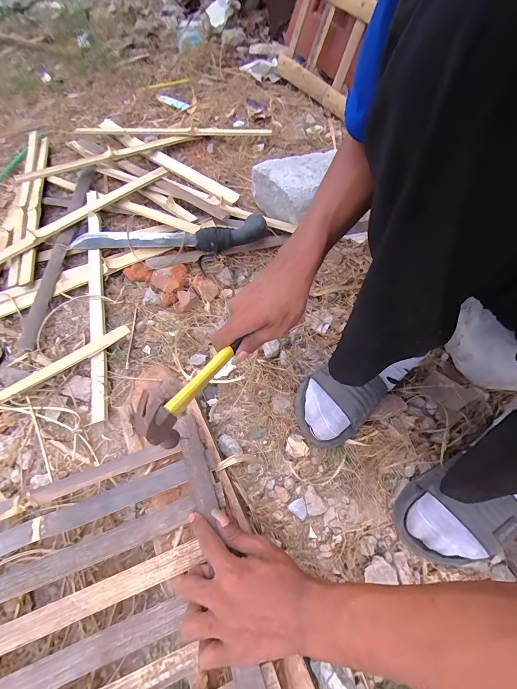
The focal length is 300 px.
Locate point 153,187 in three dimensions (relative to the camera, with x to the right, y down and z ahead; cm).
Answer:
(-23.7, -35.5, 68.6)

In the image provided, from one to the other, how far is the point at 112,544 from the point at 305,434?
0.27 meters

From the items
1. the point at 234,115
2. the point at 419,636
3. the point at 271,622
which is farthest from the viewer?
the point at 234,115

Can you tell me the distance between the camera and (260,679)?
0.931 feet

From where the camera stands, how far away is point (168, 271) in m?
0.57

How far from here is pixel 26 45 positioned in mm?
951

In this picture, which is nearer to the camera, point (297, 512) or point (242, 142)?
point (297, 512)

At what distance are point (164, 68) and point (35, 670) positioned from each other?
161.9cm

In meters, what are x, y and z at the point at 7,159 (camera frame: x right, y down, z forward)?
(-0.679, -0.501, 0.820)

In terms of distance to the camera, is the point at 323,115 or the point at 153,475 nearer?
the point at 153,475

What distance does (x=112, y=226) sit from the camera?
65.1cm

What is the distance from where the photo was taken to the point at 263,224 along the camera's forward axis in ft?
2.00

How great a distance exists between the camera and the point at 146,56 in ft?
3.77

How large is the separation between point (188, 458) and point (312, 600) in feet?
0.65

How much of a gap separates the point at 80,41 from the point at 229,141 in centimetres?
68.6

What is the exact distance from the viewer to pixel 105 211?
669mm

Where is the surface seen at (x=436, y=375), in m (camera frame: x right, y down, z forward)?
(0.302, 0.052, 0.515)

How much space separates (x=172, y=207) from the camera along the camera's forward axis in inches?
25.24

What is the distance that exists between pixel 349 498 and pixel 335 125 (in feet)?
3.34

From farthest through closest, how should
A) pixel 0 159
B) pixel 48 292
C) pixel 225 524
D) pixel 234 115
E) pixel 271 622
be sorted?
pixel 234 115, pixel 0 159, pixel 48 292, pixel 225 524, pixel 271 622

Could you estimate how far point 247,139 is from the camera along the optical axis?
0.88 m

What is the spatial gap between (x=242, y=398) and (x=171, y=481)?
0.519 ft

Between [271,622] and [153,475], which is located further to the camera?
[153,475]
